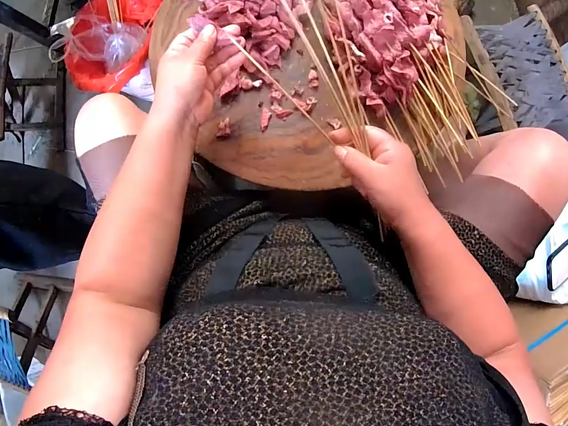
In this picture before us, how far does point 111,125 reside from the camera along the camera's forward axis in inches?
14.82

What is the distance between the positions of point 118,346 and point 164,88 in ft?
0.81

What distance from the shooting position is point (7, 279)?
2.745 ft

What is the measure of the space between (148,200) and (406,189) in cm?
25.0

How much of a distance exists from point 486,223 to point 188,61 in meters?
0.38

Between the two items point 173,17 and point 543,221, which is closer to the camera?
point 543,221

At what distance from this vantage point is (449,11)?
1.306ft

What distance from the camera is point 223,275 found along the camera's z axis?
0.33m

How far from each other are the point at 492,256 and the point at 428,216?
0.11 m

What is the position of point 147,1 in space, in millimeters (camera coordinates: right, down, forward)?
(-280, -427, 557)

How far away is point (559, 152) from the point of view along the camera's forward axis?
11.84 inches

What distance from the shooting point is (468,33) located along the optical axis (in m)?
0.51

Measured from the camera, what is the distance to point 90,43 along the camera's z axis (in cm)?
60.2

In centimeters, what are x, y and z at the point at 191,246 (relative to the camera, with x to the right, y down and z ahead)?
(-11.4, 4.2, 40.9)

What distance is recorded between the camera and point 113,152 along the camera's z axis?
0.39m

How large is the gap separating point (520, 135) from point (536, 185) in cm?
7.9

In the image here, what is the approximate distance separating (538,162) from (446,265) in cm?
16.9

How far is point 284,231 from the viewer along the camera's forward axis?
0.39 m

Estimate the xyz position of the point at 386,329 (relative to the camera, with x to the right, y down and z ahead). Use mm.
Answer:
(72, 83, 226)
